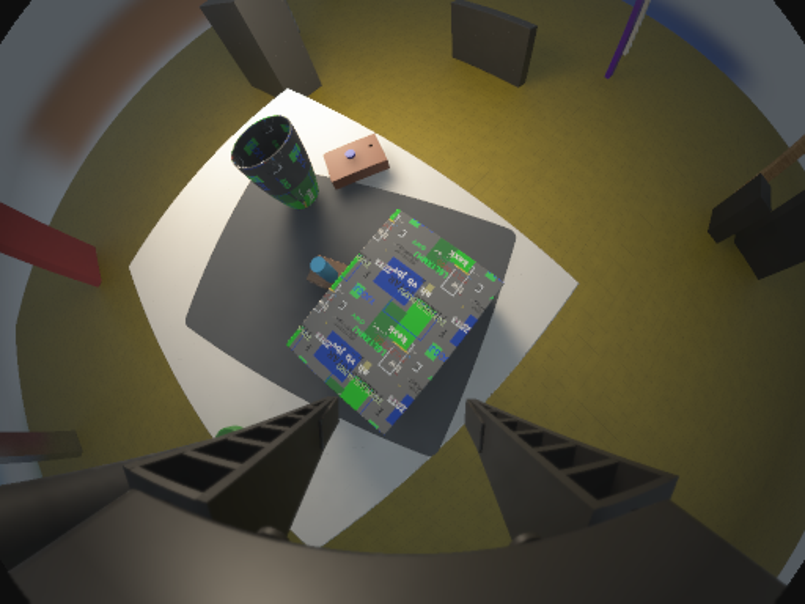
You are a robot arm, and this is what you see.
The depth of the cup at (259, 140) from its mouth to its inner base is 148 mm.
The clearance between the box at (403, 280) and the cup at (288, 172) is 152 mm.
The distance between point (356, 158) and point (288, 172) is 134 mm.
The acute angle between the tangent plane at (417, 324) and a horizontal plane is 0 degrees.
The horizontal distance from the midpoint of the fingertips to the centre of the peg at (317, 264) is 190 mm.
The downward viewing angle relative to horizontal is 76 degrees.
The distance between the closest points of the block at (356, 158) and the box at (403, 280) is 130 mm.
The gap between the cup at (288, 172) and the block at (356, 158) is 22 mm.
